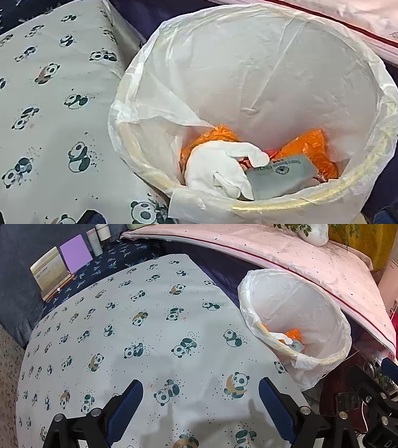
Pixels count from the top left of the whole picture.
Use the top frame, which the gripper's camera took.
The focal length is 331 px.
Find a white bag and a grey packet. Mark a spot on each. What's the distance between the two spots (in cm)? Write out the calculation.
White bag: pixel (255, 73), depth ≈ 41.5 cm
Grey packet: pixel (282, 177), depth ≈ 34.5 cm
Gap across the image ≈ 12.2 cm
Depth gap = 41.5 − 34.5 = 7.0 cm
Total distance = √(gap across the image² + depth gap²) = √(12.2² + 7.0²) = 14.1 cm
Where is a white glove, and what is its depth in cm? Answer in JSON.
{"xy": [220, 169], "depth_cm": 34.7}
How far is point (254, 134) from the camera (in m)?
0.48
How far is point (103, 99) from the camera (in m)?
0.30
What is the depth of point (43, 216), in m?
0.22
